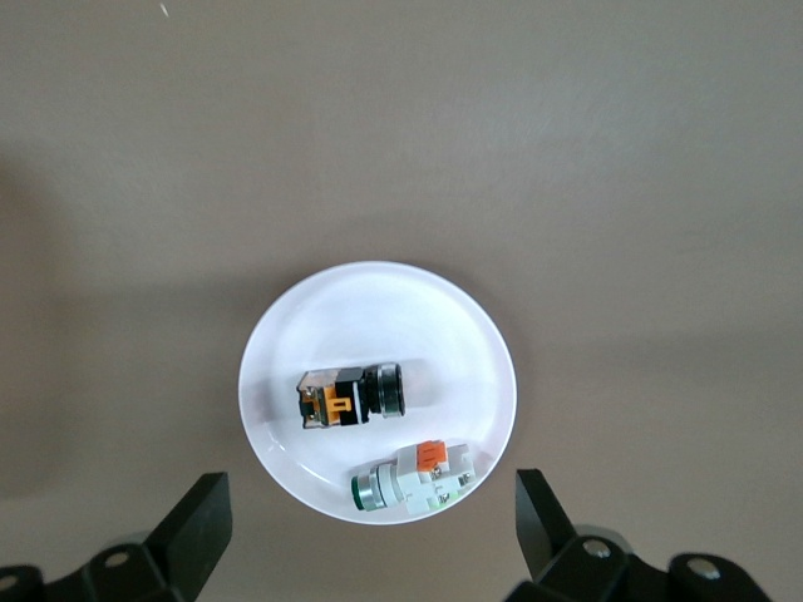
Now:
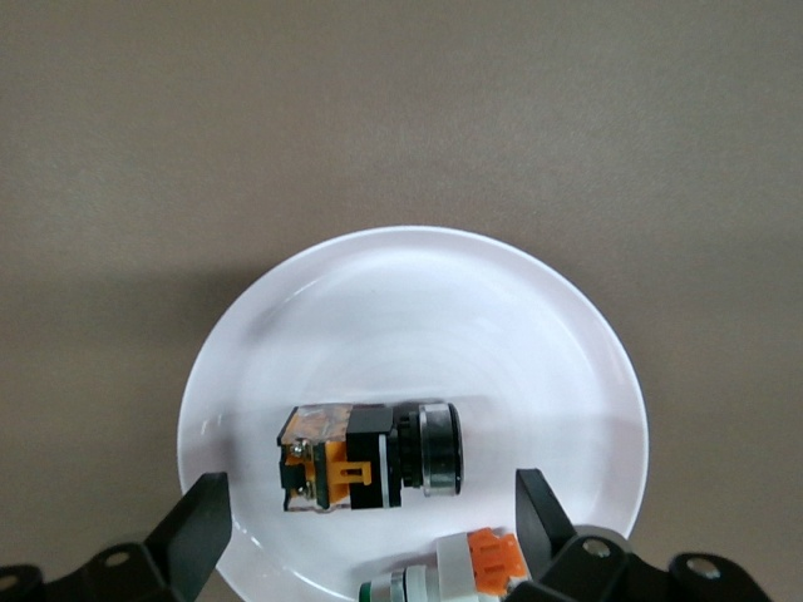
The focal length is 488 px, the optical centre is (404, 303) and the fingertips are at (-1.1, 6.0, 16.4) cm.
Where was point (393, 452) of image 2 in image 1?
[362, 391]
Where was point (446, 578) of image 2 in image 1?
[401, 468]
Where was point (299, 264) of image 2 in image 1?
[305, 286]
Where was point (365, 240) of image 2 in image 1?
[343, 270]
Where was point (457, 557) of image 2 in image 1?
[409, 457]
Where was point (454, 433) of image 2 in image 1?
[397, 380]
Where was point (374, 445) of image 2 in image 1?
[350, 388]
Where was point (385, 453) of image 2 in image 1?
[357, 392]
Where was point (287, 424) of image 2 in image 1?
[302, 380]
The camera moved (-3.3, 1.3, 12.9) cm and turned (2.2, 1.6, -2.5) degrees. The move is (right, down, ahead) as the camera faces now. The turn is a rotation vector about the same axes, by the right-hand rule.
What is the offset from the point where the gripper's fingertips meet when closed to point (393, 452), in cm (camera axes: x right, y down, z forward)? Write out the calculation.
Same point in image 1: (362, 391)
Lens distortion: small
Without the rotation = (362, 391) rotated by (-2.2, -1.6, 2.5) degrees = (344, 409)
Shift in x = 344 - 393 = -49 px
Pixels from centre = 344 - 404 = -60 px
Depth = (focal length · move right - pixels from centre · move ahead) / shift = (488 · (-3.3) - (-60) · 12.9) / (-49) = (-1610.4 - (-774)) / (-49) = -836.4 / (-49) = 17.1 cm
Right of the camera = (x - centre x) · depth / focal length = (393 - 404) · 17.1 / 488 = -0.4 cm
Down from the camera = (y - centre y) · depth / focal length = (452 - 303) · 17.1 / 488 = 5.2 cm
From the fingertips = (right, down, depth) - fingertips = (-0.4, 5.2, 17.1) - (-1.1, 6.0, 16.4) = (0.7, -0.8, 0.7) cm
Between the fingers? maybe
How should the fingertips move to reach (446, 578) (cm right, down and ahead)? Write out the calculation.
Same point in image 1: (401, 468)
Lens distortion: small
Without the rotation = (401, 468) rotated by (-2.2, -1.6, 2.5) degrees = (380, 489)
Shift in y = 489 - 578 = -89 px
Pixels from centre = 489 - 303 = 186 px
Depth = (focal length · move down - pixels from centre · move ahead) / shift = (488 · 1.3 - 186 · 12.9) / (-89) = (634.4 - 2399.4) / (-89) = -1765 / (-89) = 19.8 cm
Right of the camera ≈ 1.7 cm
Down from the camera ≈ 11.3 cm
From the fingertips = (right, down, depth) - fingertips = (1.7, 11.3, 19.8) - (-1.1, 6.0, 16.4) = (2.8, 5.3, 3.4) cm
Between the fingers? no
